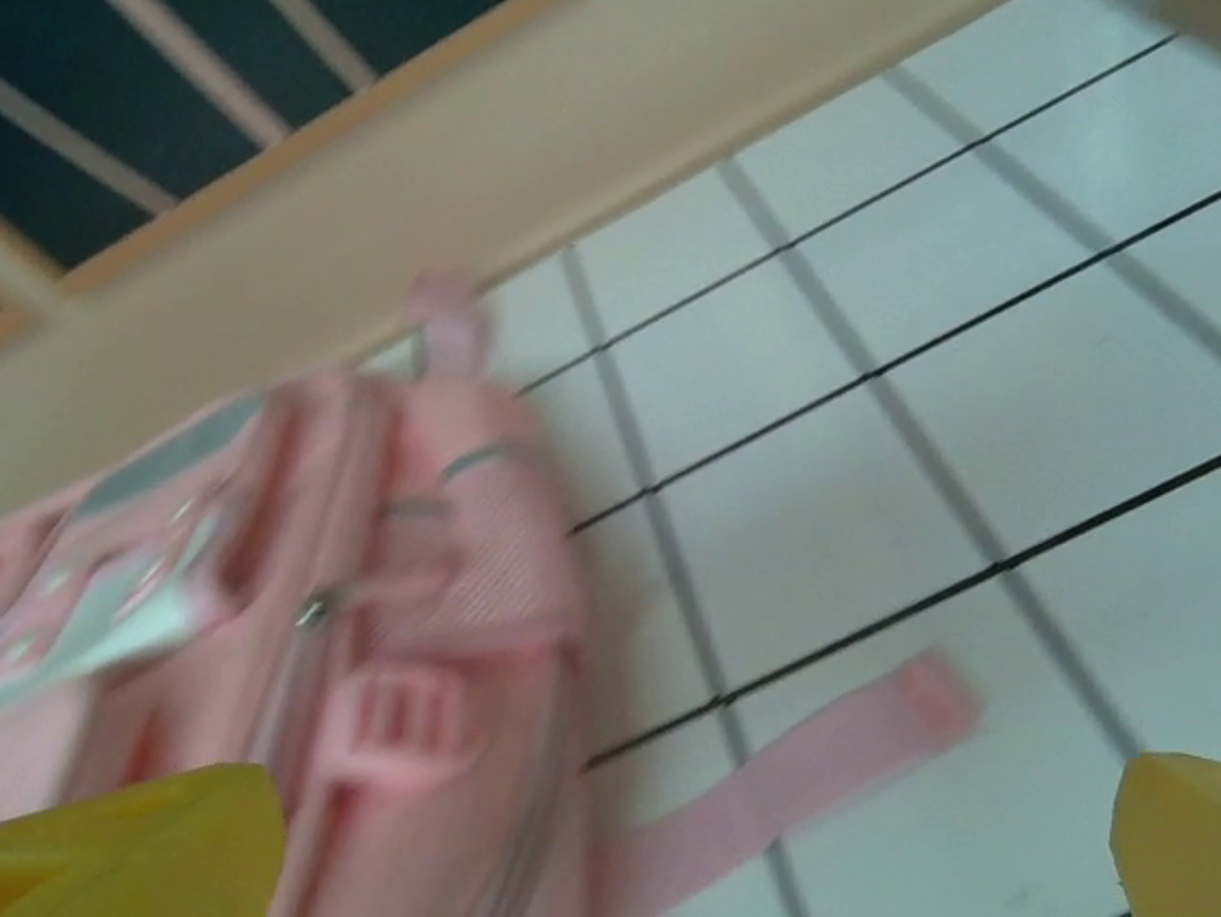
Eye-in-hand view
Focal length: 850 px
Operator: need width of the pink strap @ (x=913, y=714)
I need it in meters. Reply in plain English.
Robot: It's about 0.02 m across.
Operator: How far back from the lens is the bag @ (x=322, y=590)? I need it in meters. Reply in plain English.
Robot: It's roughly 0.25 m from the lens.
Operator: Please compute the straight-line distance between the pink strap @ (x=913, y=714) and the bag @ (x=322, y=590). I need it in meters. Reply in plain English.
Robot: Best guess: 0.18 m.
